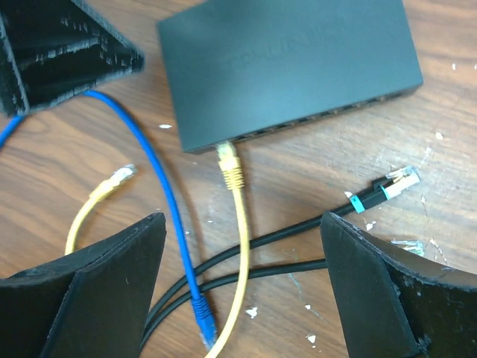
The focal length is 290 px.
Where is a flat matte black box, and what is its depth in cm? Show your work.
Location: (298, 60)
Edge pixels: (169, 85), (408, 23)
Size in pixels = √((408 - 169)² + (85 - 23)²) = 247 px
Actual size ≈ 15.7 cm
Depth = focal length × actual size / size in pixels = 290 × 15.7 / 247 = 18.4 cm
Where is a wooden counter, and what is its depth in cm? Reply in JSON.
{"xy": [448, 186], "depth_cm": 18.6}
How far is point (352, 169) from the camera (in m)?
0.201
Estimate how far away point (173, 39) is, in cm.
21.0
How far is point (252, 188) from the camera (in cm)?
22.1
